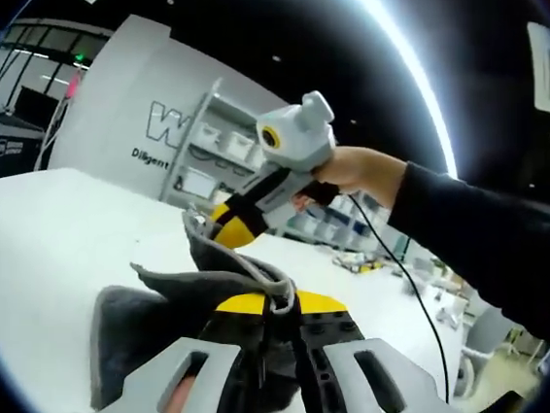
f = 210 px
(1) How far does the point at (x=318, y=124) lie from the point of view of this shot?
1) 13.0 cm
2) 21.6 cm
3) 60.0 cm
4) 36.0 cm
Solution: 2
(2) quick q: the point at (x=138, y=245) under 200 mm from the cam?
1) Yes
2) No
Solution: 2
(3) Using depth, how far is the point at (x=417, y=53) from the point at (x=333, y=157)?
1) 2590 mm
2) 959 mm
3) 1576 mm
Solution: 1
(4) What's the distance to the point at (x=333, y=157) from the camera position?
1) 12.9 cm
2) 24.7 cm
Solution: 2
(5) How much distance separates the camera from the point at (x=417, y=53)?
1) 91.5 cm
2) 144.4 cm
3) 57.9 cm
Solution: 2
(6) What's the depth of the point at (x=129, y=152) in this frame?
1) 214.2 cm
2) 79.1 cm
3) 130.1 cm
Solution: 1
